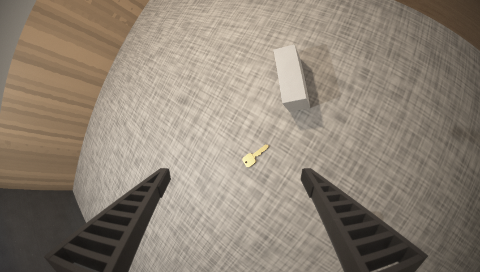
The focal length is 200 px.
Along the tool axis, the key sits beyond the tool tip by 189 mm.
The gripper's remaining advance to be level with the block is 174 mm.
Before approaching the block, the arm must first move 77 mm right and 41 mm up.
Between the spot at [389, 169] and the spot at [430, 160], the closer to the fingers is the spot at [389, 169].
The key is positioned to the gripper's right.
